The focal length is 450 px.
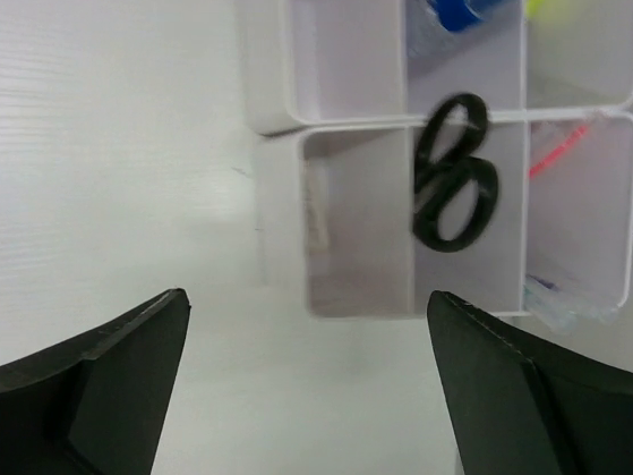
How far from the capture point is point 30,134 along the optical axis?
21.9cm

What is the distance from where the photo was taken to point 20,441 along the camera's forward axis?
6.4 centimetres

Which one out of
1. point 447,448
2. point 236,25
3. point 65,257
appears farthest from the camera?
point 447,448

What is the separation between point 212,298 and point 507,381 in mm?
208

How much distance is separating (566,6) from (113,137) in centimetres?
24.3

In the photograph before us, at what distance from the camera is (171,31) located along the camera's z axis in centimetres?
24.1

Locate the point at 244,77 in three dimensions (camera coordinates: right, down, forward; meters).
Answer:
(-0.043, -0.094, 0.260)

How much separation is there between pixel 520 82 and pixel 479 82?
0.079 feet

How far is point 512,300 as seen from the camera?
0.22 meters

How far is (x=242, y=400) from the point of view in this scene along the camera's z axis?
28.8 centimetres

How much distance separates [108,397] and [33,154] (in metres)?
0.18

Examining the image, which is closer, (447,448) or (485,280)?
(485,280)

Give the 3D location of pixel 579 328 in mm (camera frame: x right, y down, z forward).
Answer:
(234, 81, 399)

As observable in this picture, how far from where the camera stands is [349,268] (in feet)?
0.88

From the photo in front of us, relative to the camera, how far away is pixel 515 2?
0.20m

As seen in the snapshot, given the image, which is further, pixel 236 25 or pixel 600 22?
pixel 236 25

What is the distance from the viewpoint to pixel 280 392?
0.30m

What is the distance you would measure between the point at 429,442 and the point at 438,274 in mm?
186

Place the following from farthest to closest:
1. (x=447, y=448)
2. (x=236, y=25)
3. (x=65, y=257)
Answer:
(x=447, y=448), (x=236, y=25), (x=65, y=257)

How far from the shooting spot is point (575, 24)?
223 millimetres

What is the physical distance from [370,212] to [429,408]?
20.0 cm

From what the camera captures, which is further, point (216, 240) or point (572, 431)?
point (216, 240)

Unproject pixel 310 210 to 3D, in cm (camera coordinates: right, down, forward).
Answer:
(-0.4, -1.7, 28.8)
